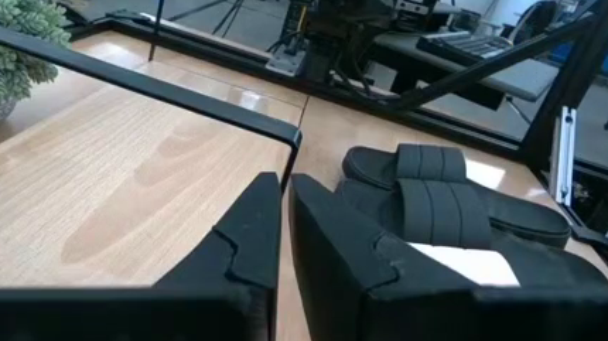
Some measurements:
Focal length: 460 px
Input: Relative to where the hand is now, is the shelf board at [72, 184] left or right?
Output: left
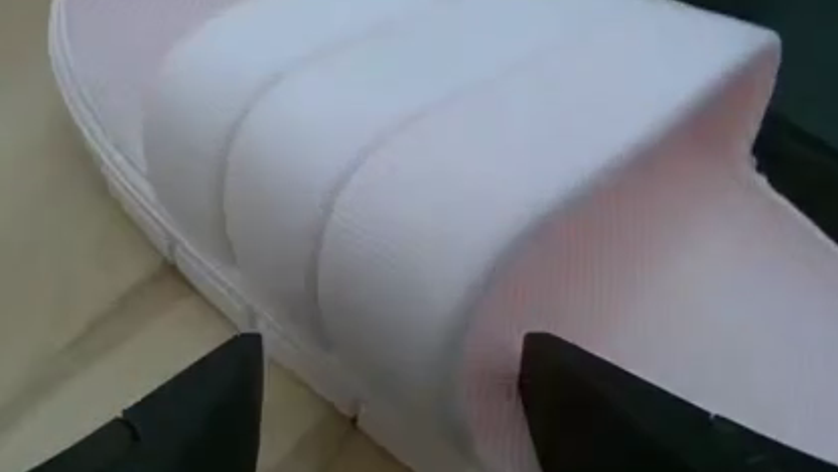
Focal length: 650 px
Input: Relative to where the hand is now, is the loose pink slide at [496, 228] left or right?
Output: right
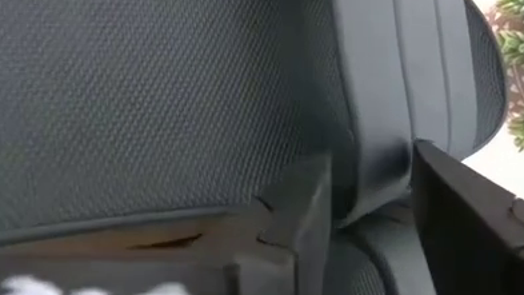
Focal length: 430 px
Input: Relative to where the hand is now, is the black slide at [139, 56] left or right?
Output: left
